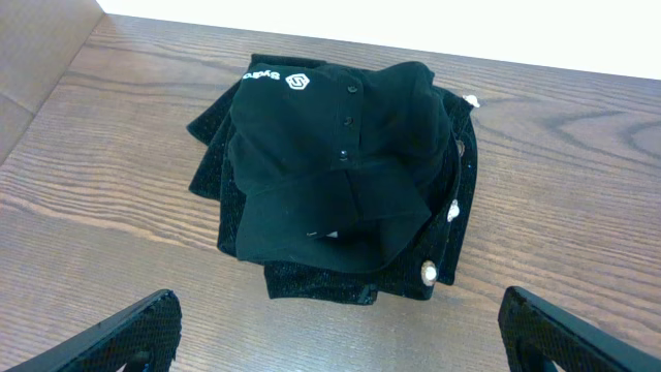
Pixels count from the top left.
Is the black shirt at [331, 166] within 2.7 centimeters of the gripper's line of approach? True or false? False
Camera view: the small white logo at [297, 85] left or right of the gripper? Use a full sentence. The small white logo at [297, 85] lies to the gripper's left.
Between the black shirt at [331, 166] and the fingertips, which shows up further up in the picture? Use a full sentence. The black shirt at [331, 166] is further up in the picture.
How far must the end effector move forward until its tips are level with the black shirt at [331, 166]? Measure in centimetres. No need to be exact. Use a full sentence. The black shirt at [331, 166] lies ahead of the gripper tips, along the gripper axis, by 24 centimeters.
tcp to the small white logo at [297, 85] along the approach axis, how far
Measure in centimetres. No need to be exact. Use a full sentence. Along the gripper's pointing direction, the small white logo at [297, 85] lies ahead of the fingertips by 29 centimeters.
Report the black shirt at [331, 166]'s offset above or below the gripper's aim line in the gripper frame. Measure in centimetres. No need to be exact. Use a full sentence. For the arm to point straight at the black shirt at [331, 166], its up/down shift in gripper coordinates is 6 centimeters down.
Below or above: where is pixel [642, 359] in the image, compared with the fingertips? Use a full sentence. Pixel [642, 359] appears below the fingertips in the image.
